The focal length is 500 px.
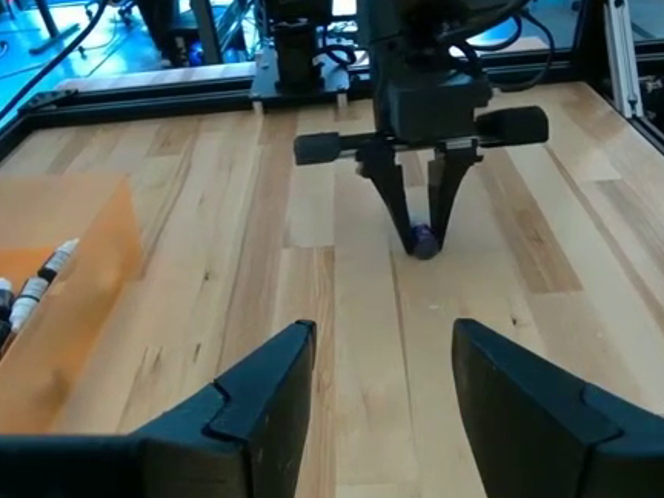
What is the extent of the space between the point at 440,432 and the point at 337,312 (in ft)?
0.370

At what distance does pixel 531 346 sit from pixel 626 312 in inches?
2.92

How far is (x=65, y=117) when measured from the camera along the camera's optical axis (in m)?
0.661

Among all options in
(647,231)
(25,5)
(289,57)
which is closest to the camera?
(647,231)

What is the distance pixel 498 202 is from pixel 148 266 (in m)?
0.306

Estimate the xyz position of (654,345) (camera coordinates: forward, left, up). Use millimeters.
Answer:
(305, -201, -60)

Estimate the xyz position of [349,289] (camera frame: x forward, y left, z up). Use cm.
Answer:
(37.0, -1.3, -3.0)

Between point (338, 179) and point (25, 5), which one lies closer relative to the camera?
point (338, 179)

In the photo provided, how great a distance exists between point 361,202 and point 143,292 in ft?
0.666

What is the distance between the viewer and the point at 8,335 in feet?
1.152

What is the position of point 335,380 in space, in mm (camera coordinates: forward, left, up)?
(307, -2, -81)

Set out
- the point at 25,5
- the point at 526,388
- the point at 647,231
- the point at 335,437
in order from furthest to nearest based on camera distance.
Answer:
1. the point at 25,5
2. the point at 647,231
3. the point at 335,437
4. the point at 526,388

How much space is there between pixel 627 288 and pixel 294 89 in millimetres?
447

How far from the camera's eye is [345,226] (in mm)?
432

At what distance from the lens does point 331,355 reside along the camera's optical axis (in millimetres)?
323

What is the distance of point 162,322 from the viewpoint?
36.2cm

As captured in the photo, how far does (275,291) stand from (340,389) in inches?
4.06

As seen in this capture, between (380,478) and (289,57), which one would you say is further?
(289,57)

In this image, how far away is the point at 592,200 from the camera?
1.403 ft

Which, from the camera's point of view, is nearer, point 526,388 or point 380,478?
point 526,388

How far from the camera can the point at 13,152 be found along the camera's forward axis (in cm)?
61.3

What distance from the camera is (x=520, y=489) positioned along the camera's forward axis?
0.073 m

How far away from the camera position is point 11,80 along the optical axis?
3.403 meters
